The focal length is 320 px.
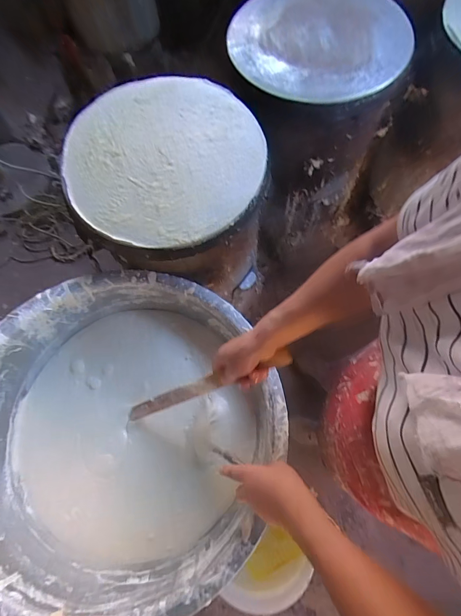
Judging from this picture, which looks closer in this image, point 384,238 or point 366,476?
point 384,238

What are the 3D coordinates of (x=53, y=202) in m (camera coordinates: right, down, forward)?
(-0.819, -0.486, 1.502)

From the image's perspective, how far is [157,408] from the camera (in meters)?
0.593

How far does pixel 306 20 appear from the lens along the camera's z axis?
0.645 meters

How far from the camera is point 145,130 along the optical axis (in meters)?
0.599

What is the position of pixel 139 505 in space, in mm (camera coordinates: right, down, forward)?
(-165, 357, 586)

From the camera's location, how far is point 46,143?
5.129ft

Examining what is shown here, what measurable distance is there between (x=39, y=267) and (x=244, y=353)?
128.9 centimetres

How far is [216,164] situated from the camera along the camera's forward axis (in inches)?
22.59

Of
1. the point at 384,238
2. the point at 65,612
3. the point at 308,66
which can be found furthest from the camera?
the point at 308,66

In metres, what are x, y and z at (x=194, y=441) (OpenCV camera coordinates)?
(-0.068, 0.254, 0.618)

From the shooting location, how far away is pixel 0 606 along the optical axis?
43.5 cm

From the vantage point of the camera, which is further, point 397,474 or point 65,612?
point 65,612

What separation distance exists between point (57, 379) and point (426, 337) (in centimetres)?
65.5

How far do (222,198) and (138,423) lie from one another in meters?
0.449

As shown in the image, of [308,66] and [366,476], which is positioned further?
[308,66]

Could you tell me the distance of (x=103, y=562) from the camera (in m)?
0.553

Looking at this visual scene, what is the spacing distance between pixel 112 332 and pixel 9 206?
1.181 metres

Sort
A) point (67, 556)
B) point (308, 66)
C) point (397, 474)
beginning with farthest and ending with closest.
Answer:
point (308, 66)
point (67, 556)
point (397, 474)

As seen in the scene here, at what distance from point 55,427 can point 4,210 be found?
1.251 metres

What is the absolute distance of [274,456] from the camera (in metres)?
0.525

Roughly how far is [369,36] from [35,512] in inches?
43.24

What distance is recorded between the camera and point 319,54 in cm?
63.3
